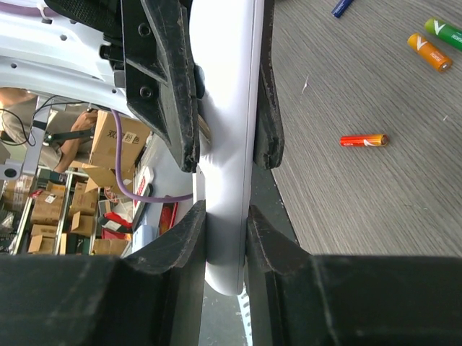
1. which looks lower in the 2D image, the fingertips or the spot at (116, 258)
the spot at (116, 258)
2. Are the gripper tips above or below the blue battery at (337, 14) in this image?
below
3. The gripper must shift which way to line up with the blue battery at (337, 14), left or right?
right
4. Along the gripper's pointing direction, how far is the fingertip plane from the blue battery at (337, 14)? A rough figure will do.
26 centimeters
